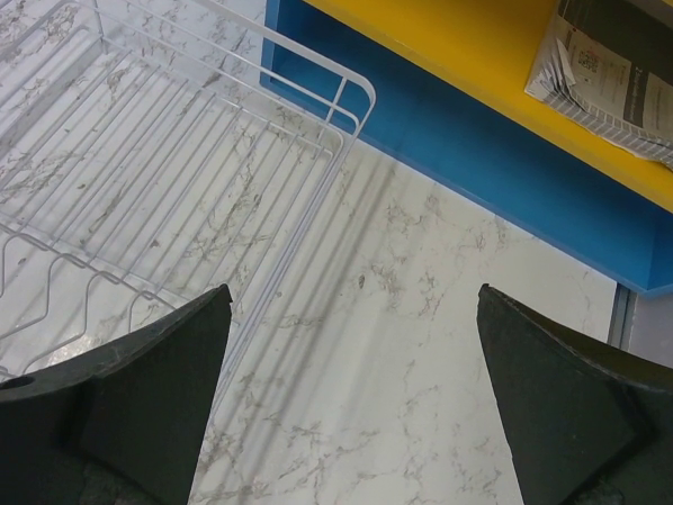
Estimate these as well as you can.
Looking at the image, how far left or right of the fingertips is the newspaper (cm)? Round it. Just the number. Positive means left.
Answer: -25
Horizontal alignment with the dish rack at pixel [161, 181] requires moving which way, left or right?
Answer: left
How far forward along the approach axis does the dish rack sit relative to the gripper's fingertips (cm)? Round it. Just the number.
Answer: 23
Is the newspaper beyond where the jaws end up after a 17 centimetres advance along their pointing direction? Reply YES or NO.
Answer: YES
